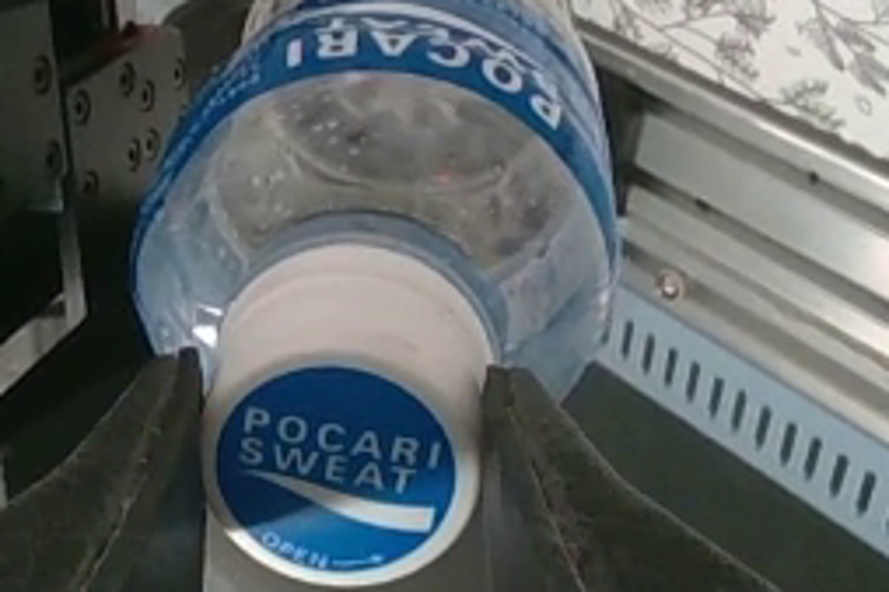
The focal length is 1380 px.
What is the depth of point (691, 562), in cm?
8.9
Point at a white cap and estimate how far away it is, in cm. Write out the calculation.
Location: (348, 387)
Edge pixels: (331, 581), (362, 243)
Size in pixels = sqrt((362 - 331)^2 + (581 - 243)^2) = 339 px
Actual size ≈ 3.4 cm
Depth = focal length * actual size / size in pixels = 1380 * 3.4 / 339 = 13.8 cm
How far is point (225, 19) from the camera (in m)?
0.49
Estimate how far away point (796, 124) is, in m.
0.45
